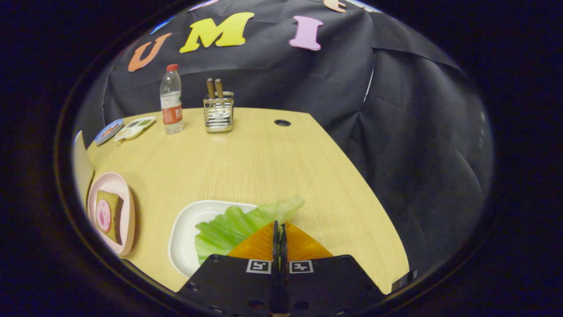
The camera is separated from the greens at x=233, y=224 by 145 mm.
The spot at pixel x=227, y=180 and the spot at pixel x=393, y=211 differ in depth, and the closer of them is the spot at pixel x=227, y=180.
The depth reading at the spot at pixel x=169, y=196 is 165 mm.
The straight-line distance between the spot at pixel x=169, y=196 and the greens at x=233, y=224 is 132 mm.
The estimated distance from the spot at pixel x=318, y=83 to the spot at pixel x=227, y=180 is 705 mm.
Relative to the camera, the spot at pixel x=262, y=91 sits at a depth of 631 mm.
